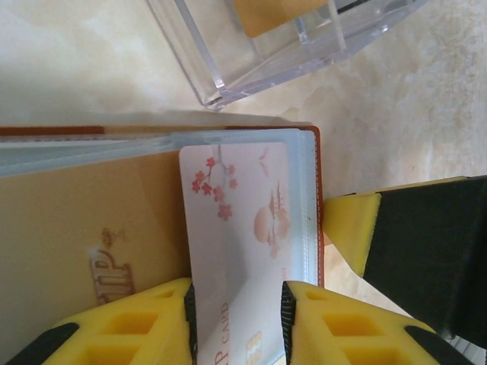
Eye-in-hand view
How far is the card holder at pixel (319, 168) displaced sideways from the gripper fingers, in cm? Looks like 3.7 cm to the right.
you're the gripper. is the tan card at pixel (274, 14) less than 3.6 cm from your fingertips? nope
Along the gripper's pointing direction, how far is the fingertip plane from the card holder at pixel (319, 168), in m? Around 0.063 m forward.
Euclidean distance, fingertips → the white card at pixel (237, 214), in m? Looks like 0.026 m.
